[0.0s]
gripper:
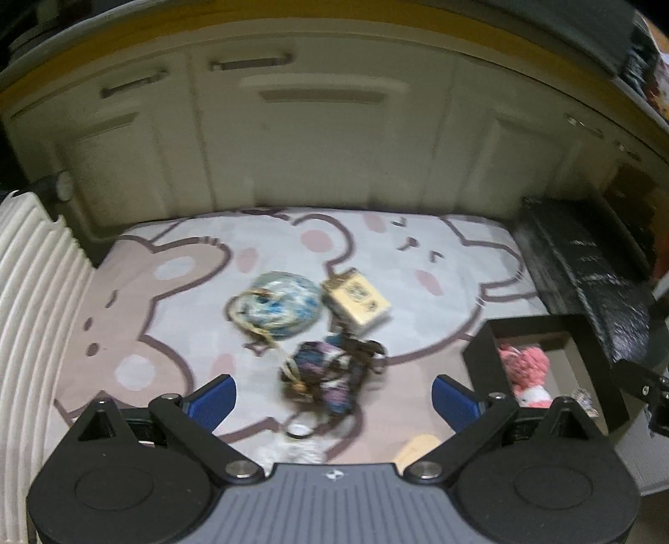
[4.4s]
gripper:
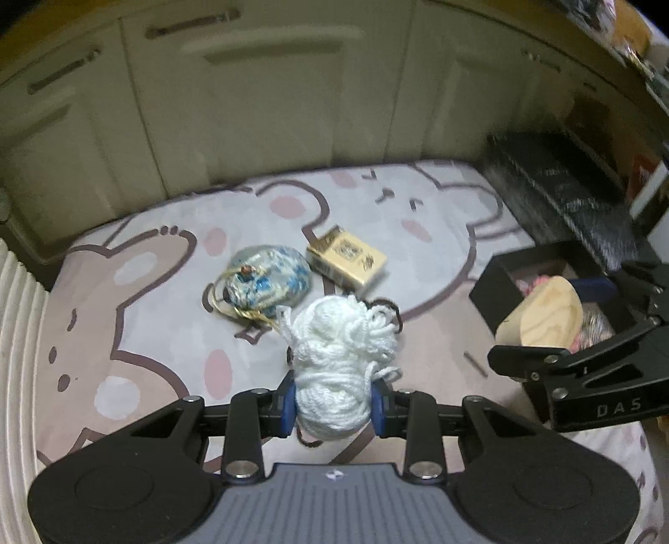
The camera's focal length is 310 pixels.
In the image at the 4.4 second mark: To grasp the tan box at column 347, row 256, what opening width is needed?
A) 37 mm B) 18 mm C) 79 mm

C)

